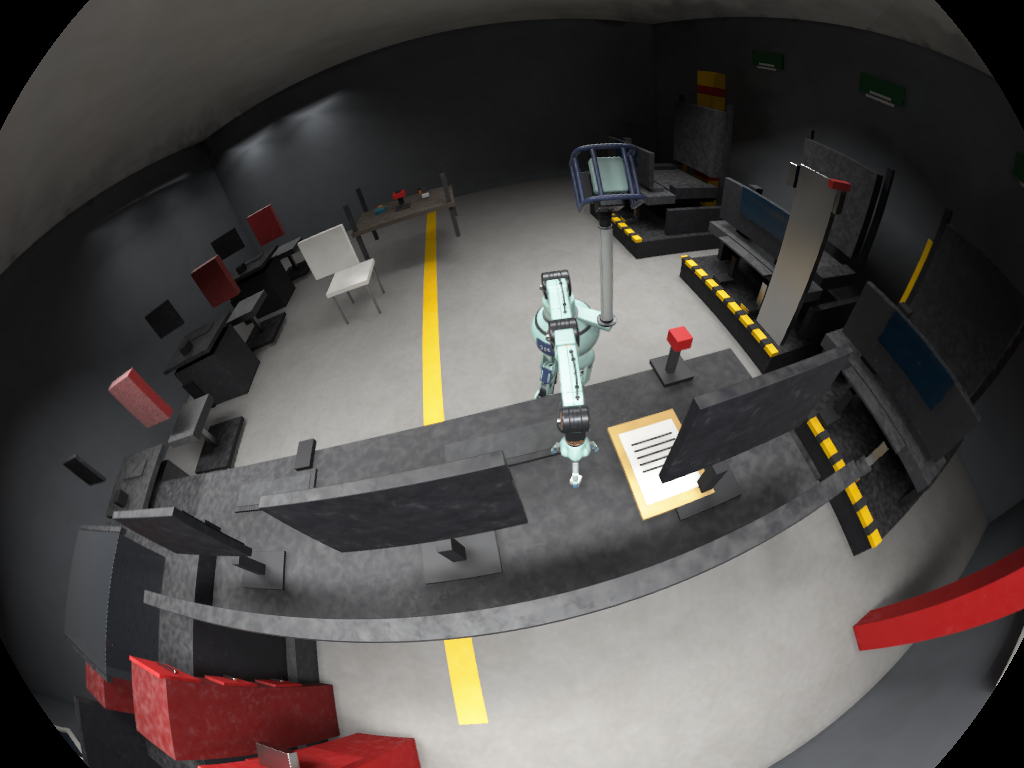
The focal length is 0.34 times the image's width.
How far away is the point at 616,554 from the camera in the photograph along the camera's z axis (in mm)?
1026

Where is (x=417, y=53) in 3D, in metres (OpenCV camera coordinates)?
(-1.537, -5.376, 3.606)

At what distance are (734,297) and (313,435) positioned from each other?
391.0 cm

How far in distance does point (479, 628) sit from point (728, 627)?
1.63 metres

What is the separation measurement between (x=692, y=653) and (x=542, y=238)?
438.0 centimetres

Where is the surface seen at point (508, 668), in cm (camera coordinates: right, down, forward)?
(-1.8, 149.8, 138.1)

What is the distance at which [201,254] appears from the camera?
3.81 meters

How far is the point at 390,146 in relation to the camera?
4.79 meters

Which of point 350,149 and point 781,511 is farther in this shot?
point 350,149

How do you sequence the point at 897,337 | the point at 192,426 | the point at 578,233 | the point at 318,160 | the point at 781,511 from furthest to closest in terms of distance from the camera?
1. the point at 318,160
2. the point at 578,233
3. the point at 192,426
4. the point at 897,337
5. the point at 781,511

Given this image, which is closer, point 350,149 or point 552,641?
point 552,641

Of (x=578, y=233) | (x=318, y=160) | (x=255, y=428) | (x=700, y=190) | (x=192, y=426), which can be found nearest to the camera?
(x=192, y=426)

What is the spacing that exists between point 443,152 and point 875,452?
692.0 cm

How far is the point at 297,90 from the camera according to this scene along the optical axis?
348.1 cm

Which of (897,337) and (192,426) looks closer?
(897,337)

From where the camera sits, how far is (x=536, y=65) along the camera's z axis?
4.09m

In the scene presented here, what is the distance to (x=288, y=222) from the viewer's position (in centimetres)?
526.8

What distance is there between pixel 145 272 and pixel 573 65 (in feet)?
24.57

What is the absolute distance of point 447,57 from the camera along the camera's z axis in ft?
12.37

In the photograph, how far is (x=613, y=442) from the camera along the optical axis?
1283mm

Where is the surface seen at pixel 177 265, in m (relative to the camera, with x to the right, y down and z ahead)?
(-5.117, -1.813, 3.258)

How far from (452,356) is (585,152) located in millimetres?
5291

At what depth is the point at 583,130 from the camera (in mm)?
5136
